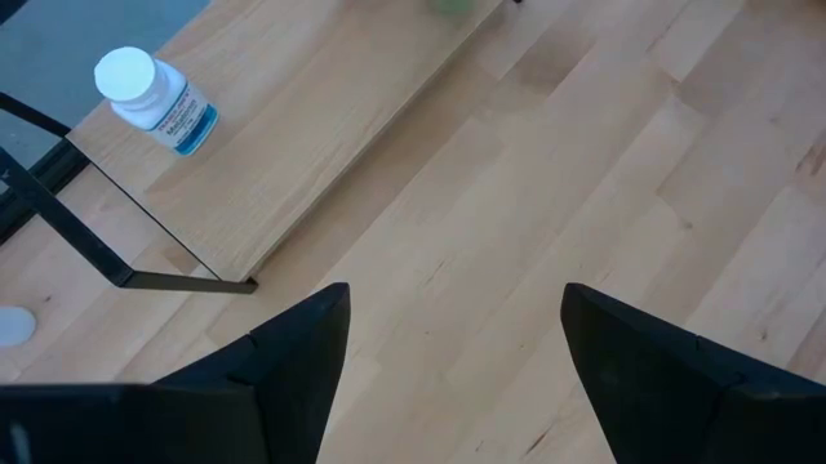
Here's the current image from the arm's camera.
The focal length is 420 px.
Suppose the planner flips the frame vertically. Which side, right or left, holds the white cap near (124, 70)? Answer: left
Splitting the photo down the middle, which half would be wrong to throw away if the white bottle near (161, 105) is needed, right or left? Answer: left
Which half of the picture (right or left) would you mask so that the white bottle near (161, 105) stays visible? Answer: right
